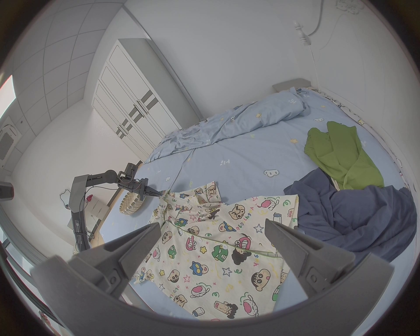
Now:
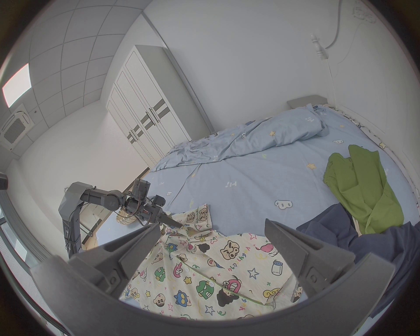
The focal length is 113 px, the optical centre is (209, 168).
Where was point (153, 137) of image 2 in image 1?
[143, 129]
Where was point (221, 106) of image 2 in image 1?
[208, 93]
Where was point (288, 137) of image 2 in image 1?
[273, 118]
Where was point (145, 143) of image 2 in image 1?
[135, 136]
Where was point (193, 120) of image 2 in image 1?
[181, 109]
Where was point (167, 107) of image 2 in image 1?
[154, 98]
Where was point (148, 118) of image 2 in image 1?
[136, 111]
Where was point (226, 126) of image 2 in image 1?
[214, 112]
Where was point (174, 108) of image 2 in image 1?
[162, 98]
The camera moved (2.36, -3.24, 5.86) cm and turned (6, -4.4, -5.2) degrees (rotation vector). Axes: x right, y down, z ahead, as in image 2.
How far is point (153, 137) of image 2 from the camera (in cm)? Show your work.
In image 1: (143, 129)
Lens distortion: too large to triangulate
Depth by eye ~ 168.0 cm
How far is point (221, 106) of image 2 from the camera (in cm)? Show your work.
In image 1: (208, 93)
Lens distortion: too large to triangulate
Depth by eye ~ 149.0 cm
